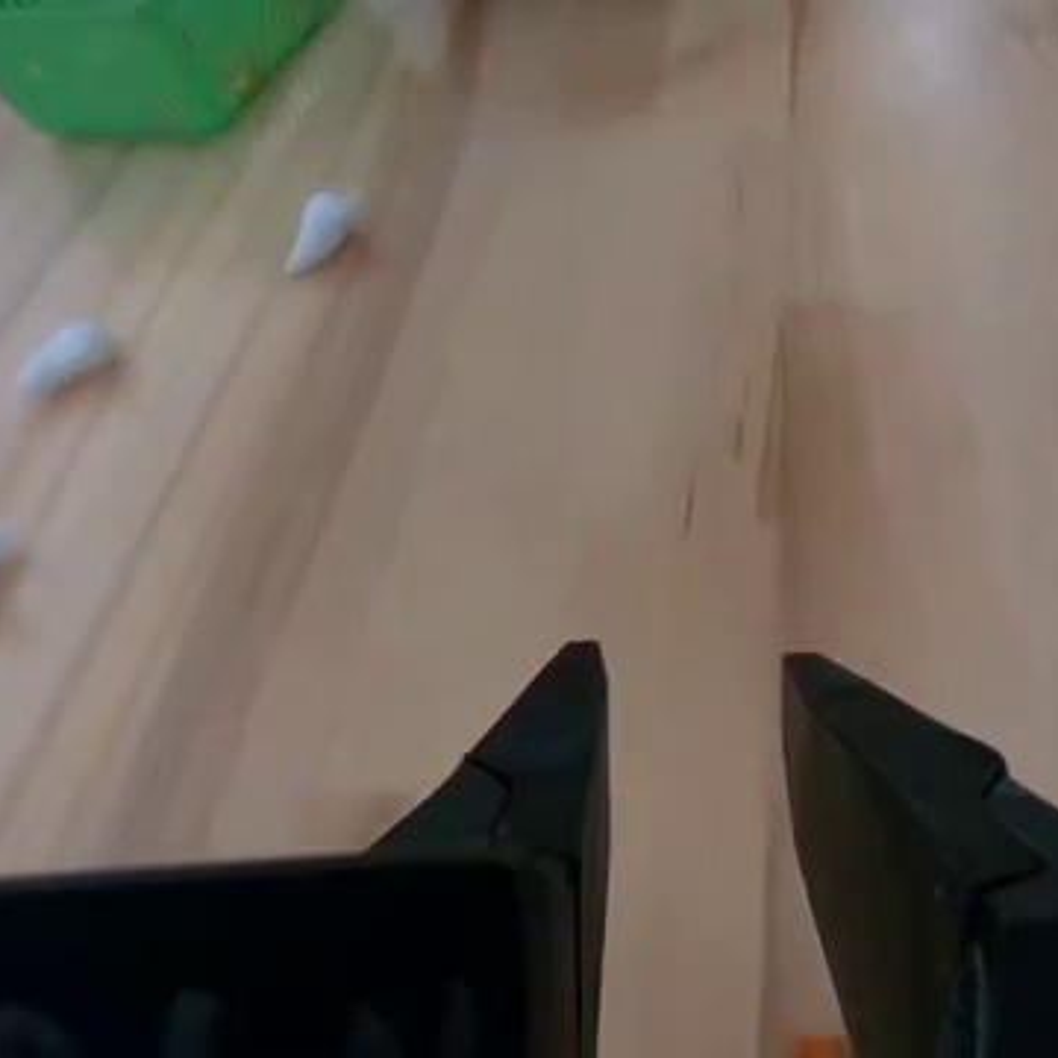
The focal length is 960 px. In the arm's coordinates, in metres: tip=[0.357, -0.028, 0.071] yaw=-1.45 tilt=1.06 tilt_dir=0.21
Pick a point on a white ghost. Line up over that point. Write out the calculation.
White ghost: pixel (330, 210)
Where the gripper would land: (782, 918)
Offset right in the image ≈ -0.125 m
Offset up in the image ≈ 0.221 m
Image right, in the arm's axes = (cos(yaw), sin(yaw)) = (cos(-1.45), sin(-1.45)) = (0.121, -0.993)
Image up, in the arm's axes = (-sin(yaw), cos(yaw)) = (0.993, 0.121)
Move = offset right × image right + offset up × image up = -0.125 × (0.121, -0.993) + 0.221 × (0.993, 0.121) = (0.204, 0.151) m
New position = tip + move = (0.357, -0.028) + (0.204, 0.151) = (0.561, 0.123) m
Length of the move = √(0.204² + 0.151²) = 0.254 m
Lined up already (within 0.02 m)? 0.254 ≥ 0.02, so no
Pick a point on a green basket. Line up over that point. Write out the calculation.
Green basket: pixel (107, 69)
Where the gripper would land: (782, 918)
Offset right in the image ≈ -0.216 m
Offset up in the image ≈ 0.290 m
Image right, in the arm's axes = (cos(yaw), sin(yaw)) = (cos(-1.45), sin(-1.45)) = (0.121, -0.993)
Image up, in the arm's axes = (-sin(yaw), cos(yaw)) = (0.993, 0.121)
Move = offset right × image right + offset up × image up = -0.216 × (0.121, -0.993) + 0.290 × (0.993, 0.121) = (0.262, 0.250) m
New position = tip + move = (0.357, -0.028) + (0.262, 0.250) = (0.619, 0.222) m
Length of the move = √(0.262² + 0.250²) = 0.362 m
Lined up already (within 0.02 m)? 0.362 ≥ 0.02, so no
